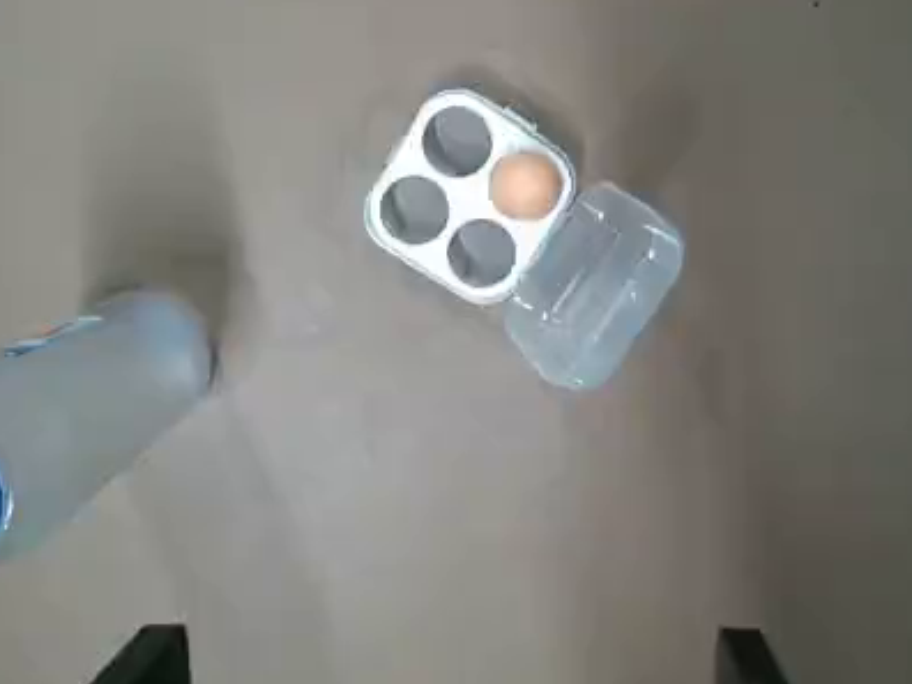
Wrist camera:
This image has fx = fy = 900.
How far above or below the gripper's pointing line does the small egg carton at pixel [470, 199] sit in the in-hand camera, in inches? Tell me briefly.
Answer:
Roughly 3.6 in up.
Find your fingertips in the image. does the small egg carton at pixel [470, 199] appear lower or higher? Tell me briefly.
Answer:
In the image, the small egg carton at pixel [470, 199] appears higher than the fingertips.
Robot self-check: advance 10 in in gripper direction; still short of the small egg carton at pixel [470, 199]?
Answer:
Yep.
